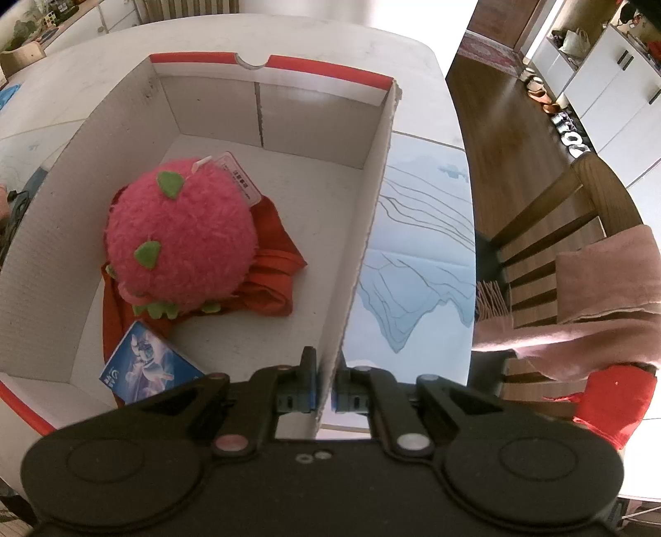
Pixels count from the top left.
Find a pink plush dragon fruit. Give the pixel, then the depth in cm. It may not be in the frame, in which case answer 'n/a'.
(177, 239), 15.2 cm
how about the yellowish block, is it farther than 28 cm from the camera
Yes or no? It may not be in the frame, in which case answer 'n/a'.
n/a
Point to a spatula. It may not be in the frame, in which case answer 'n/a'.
n/a
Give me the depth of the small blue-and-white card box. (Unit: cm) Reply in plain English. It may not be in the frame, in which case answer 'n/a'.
The image puts the small blue-and-white card box at a depth of 16.4 cm.
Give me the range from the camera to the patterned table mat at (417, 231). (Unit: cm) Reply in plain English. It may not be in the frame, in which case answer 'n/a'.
The patterned table mat at (417, 231) sits 27.5 cm from the camera.
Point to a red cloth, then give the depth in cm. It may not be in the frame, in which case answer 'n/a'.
(272, 268), 20.9 cm
